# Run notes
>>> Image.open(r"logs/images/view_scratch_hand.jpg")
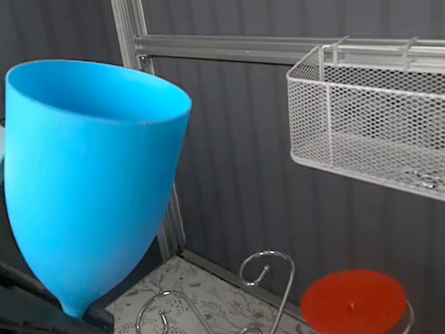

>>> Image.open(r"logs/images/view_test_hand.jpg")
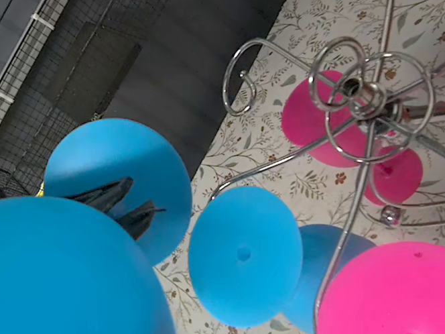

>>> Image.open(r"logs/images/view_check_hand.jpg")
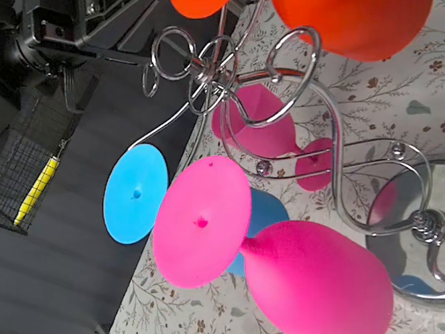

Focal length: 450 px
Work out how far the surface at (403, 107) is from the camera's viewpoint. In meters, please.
0.598 m
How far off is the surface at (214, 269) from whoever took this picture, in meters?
0.245 m
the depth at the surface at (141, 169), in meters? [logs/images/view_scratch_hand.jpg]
0.170 m
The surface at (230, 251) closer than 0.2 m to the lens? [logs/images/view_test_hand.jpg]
No
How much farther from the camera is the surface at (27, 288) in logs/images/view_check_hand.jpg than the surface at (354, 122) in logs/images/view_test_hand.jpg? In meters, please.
0.583 m
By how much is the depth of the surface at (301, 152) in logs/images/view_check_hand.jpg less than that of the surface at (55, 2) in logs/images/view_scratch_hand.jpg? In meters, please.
0.129 m
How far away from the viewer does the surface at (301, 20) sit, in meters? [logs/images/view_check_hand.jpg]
0.295 m
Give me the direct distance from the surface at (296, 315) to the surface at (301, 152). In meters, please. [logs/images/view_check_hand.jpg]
0.347 m
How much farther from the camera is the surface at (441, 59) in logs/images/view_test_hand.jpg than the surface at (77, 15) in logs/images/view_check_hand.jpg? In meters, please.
0.330 m
